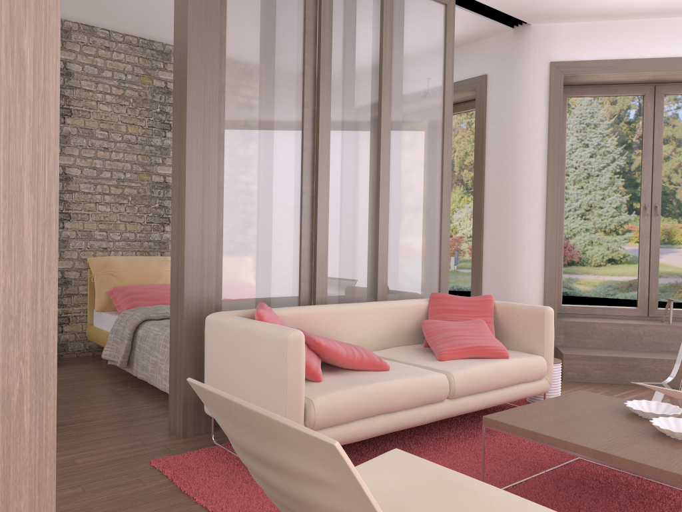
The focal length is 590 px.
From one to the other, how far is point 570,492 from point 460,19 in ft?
13.9

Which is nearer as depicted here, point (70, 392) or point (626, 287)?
point (70, 392)

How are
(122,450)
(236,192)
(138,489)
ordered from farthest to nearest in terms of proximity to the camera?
(236,192)
(122,450)
(138,489)

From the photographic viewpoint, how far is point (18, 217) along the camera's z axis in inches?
19.2

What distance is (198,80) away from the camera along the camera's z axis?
345 cm

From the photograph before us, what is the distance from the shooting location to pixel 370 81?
4390 millimetres

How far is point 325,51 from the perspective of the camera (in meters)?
4.10

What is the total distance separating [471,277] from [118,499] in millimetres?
4212

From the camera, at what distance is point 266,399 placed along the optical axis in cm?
284

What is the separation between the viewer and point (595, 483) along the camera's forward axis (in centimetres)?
288

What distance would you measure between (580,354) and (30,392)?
5.24 meters

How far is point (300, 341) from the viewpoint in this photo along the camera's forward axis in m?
2.70

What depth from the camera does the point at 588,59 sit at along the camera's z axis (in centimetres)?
544

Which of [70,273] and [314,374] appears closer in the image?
[314,374]

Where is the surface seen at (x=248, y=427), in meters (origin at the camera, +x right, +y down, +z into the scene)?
(-0.23, 0.42, 1.45)

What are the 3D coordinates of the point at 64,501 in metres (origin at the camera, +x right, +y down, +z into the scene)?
(-1.22, 1.08, 2.60)

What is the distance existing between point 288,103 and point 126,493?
2.56m

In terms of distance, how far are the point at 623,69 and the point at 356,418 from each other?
427cm

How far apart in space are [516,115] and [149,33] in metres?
3.74

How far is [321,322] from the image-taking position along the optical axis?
3.78 metres

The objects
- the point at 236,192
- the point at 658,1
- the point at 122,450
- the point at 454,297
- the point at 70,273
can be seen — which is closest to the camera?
the point at 122,450

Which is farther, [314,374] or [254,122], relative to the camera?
[254,122]

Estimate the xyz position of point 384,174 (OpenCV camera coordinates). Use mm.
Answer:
(326, -610, 4419)
